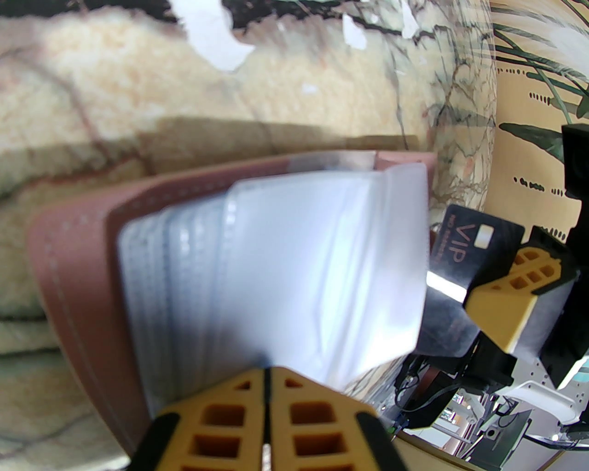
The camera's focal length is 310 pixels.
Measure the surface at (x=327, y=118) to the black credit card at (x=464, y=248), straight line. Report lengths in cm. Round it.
9 centimetres
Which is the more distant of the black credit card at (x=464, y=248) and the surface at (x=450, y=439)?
the surface at (x=450, y=439)
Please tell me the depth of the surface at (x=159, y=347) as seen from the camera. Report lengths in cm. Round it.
6 centimetres
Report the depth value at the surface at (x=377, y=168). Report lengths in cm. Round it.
10 centimetres
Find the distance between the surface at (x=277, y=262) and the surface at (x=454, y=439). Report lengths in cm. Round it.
488 centimetres
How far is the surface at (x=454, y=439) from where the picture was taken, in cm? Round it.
282 centimetres
